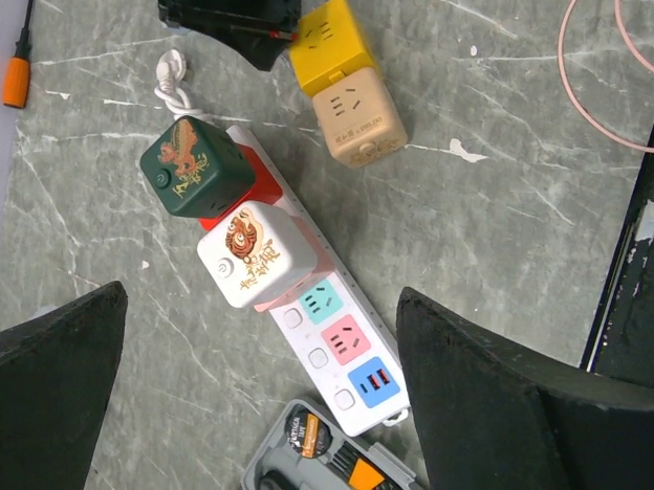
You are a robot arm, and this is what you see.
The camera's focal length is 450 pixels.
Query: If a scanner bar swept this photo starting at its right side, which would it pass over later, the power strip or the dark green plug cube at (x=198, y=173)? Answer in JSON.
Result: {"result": "the dark green plug cube"}
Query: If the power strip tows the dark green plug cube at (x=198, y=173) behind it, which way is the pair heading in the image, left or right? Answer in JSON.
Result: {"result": "right"}
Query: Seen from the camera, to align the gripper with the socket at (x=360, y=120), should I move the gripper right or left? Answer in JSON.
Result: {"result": "right"}
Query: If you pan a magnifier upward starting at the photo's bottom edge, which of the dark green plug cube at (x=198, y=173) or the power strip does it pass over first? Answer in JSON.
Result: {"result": "the power strip"}
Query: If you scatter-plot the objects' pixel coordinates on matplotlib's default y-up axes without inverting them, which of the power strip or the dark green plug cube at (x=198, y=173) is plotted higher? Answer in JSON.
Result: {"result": "the power strip"}
